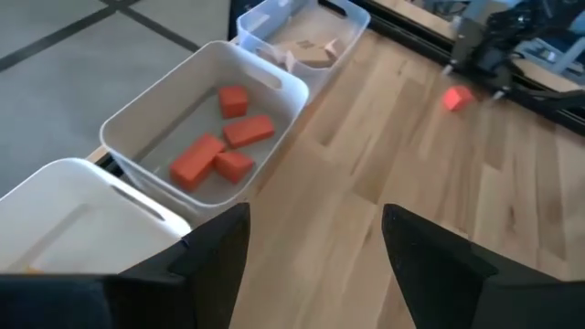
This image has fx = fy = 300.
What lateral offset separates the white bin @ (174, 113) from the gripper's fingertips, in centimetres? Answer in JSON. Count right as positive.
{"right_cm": -15.8}
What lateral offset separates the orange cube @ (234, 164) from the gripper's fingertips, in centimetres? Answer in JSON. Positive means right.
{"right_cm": -7.5}
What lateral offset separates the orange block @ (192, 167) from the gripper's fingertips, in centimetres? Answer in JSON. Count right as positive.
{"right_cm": -11.9}
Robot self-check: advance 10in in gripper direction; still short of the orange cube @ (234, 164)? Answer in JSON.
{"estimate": false}
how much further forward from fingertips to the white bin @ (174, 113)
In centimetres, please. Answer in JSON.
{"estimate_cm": 26.4}
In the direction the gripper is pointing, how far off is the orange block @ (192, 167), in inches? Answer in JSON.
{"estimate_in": 7.8}
